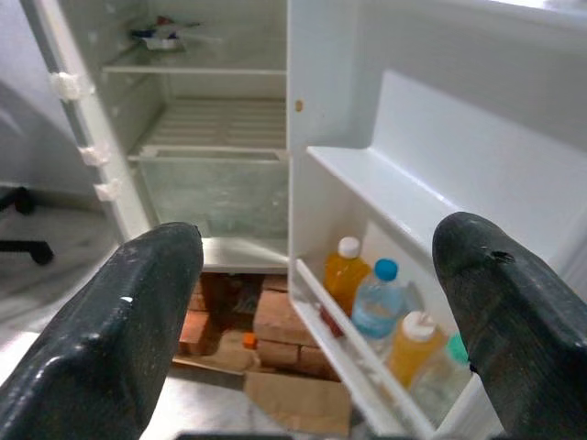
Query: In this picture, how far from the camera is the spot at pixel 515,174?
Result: 300 mm.
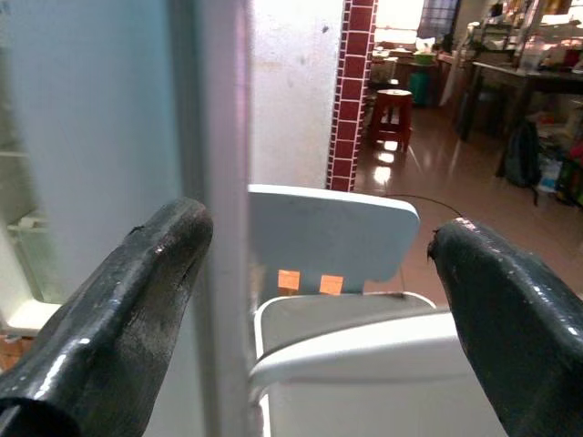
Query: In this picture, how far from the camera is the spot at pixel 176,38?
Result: 152 mm.
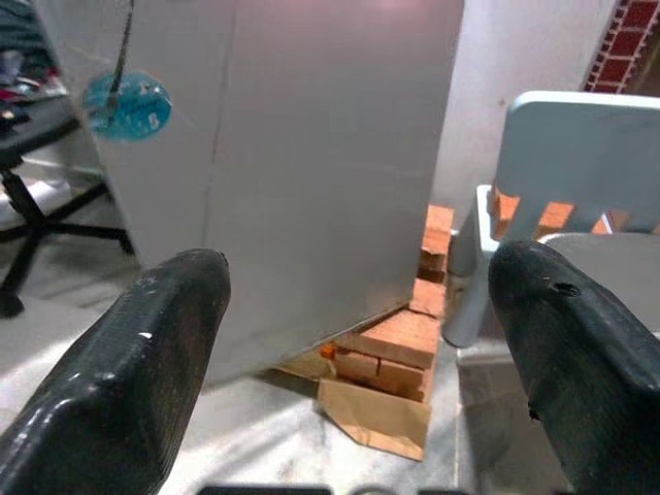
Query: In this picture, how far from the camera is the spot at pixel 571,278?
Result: 77 mm.
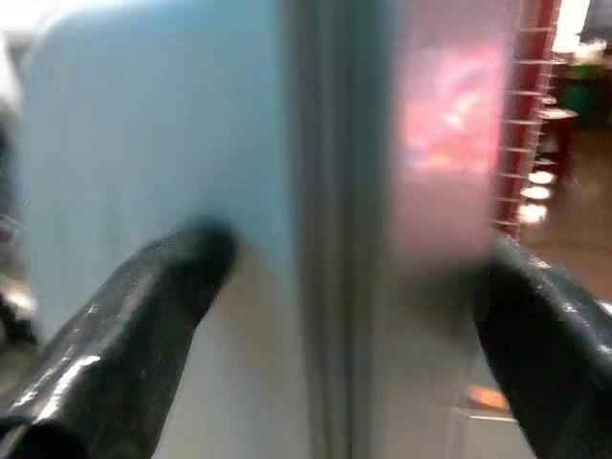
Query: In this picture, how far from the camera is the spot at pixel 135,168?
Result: 96 mm.
